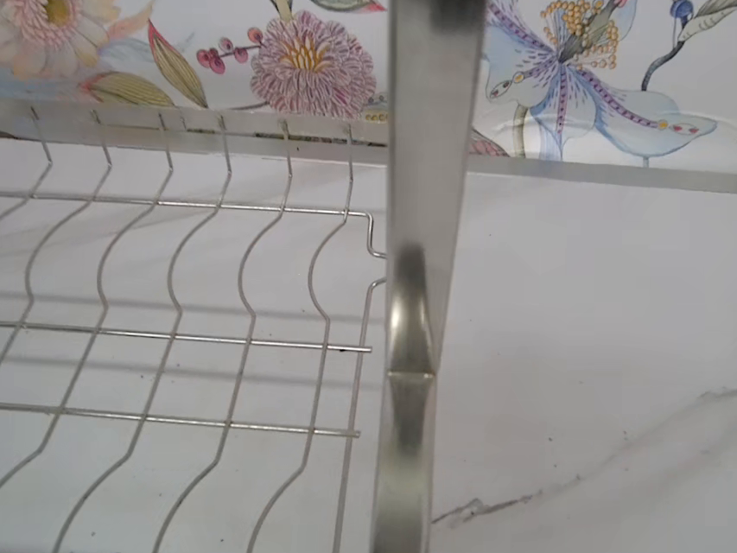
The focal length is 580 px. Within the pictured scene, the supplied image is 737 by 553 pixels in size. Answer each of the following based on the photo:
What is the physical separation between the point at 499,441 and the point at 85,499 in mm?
192

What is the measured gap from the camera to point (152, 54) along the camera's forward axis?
432 millimetres

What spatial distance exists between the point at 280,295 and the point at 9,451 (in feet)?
0.478

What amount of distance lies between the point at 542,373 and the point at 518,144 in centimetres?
19.5

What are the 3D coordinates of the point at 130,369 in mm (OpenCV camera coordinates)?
(-122, 45, 310)

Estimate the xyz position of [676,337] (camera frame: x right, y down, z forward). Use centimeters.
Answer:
(17.2, 3.1, 31.1)

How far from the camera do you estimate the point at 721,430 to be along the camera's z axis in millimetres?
277

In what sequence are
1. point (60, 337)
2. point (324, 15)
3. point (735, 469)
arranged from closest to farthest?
point (735, 469) → point (60, 337) → point (324, 15)

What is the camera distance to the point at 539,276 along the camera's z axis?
0.340 m

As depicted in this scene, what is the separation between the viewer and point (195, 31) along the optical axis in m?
0.416

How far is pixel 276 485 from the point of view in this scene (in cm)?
27.1

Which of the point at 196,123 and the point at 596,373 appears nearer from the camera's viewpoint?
the point at 596,373

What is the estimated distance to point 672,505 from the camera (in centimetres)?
25.7

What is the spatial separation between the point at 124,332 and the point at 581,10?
13.15 inches

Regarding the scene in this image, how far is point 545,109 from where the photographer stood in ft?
1.376

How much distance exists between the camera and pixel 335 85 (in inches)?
16.87

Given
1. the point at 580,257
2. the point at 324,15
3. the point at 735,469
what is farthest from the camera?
the point at 324,15

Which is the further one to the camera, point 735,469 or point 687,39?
point 687,39

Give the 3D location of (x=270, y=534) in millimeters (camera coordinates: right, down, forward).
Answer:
(-42, 105, 258)

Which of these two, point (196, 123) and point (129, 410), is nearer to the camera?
point (129, 410)

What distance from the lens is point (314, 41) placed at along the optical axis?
0.409 meters

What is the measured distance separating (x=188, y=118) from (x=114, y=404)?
23.7 centimetres

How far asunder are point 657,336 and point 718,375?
1.36 inches
